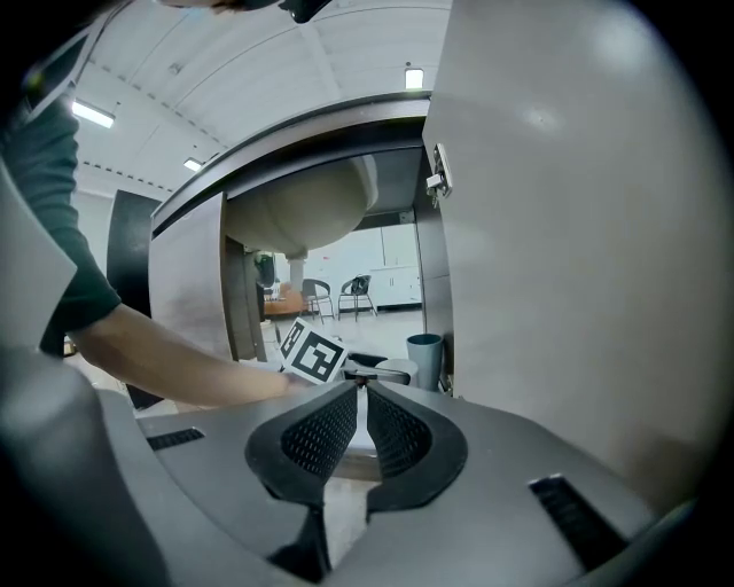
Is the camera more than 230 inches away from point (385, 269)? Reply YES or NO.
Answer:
NO
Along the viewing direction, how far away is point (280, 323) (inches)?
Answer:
Point (280, 323) sits about 106 inches away.
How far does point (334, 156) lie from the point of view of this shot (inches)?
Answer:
It's about 9 inches away.
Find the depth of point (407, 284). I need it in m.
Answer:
Roughly 2.73 meters.
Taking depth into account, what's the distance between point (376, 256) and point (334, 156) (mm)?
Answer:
approx 3119 millimeters
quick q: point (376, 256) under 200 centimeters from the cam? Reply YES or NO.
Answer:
NO
